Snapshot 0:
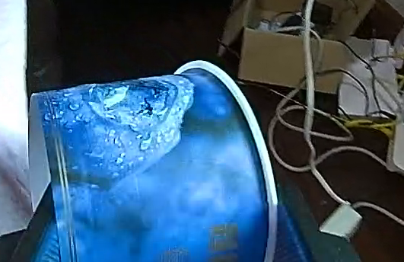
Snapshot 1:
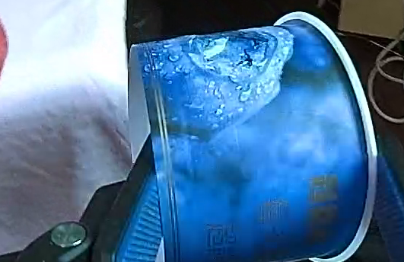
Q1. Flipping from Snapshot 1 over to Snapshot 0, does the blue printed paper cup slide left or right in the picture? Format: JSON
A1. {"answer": "left"}

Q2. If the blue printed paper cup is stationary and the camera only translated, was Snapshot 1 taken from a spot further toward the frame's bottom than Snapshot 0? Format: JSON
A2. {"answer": "yes"}

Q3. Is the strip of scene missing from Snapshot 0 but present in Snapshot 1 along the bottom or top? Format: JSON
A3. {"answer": "bottom"}

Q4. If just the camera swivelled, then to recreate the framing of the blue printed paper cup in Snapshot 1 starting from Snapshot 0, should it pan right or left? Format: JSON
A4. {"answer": "left"}

